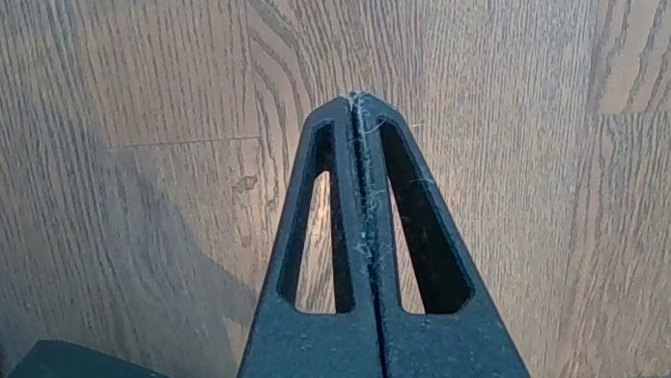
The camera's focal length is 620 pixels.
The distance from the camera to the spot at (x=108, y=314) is 55 centimeters.
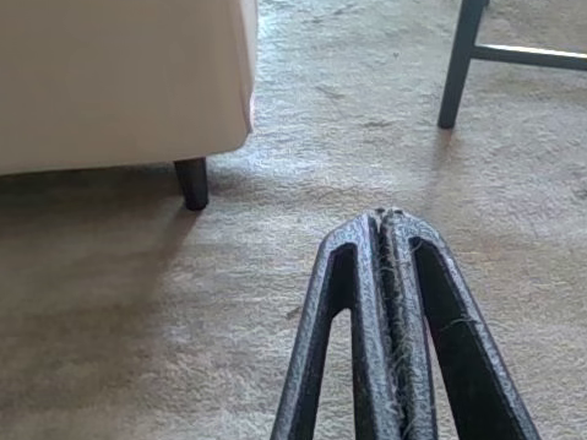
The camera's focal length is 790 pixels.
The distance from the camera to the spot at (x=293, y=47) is 138 centimeters.
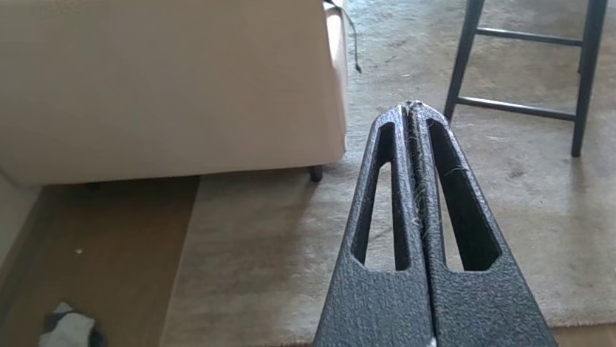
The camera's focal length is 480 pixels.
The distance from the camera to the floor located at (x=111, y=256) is 131 centimeters.
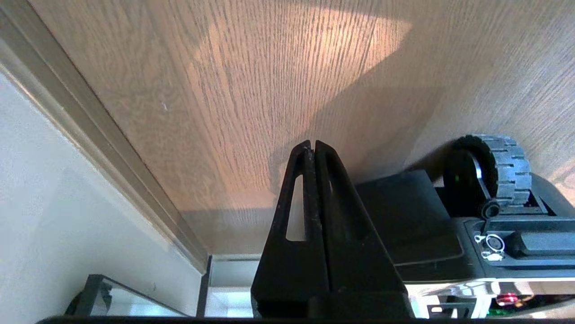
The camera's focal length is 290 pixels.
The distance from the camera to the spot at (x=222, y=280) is 99 centimeters.
